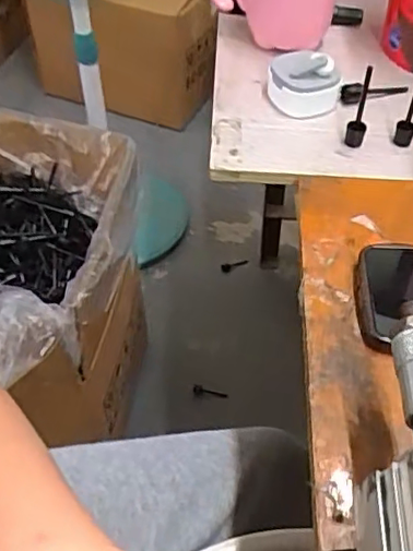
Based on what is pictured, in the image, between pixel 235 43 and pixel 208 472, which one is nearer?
pixel 208 472

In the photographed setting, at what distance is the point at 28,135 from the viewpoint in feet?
3.132

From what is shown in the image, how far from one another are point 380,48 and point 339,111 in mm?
105

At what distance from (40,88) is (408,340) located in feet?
5.686

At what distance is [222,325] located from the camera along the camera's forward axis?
1263 millimetres

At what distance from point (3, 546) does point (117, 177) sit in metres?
0.754

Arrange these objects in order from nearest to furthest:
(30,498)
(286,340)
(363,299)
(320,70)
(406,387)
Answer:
1. (30,498)
2. (406,387)
3. (363,299)
4. (320,70)
5. (286,340)

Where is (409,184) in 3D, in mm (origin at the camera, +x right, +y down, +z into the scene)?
(149, -66, 456)

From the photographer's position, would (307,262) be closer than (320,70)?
Yes

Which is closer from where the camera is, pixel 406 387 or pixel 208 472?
pixel 406 387

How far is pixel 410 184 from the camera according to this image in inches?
17.94

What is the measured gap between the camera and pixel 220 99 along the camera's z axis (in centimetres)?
51.7

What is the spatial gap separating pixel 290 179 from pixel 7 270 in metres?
0.557

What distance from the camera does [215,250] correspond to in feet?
4.641

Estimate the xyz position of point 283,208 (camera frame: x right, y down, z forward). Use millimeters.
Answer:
(158, -132, 1274)

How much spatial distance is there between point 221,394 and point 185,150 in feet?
2.572

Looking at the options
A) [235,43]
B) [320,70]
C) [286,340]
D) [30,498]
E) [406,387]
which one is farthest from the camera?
[286,340]

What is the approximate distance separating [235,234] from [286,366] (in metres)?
0.375

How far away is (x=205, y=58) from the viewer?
1639 mm

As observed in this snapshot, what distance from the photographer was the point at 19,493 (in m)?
0.238

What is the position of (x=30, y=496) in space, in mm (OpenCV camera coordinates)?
(-64, 82, 236)

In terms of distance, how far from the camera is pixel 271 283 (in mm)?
1316

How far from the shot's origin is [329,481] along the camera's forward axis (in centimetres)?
30.4
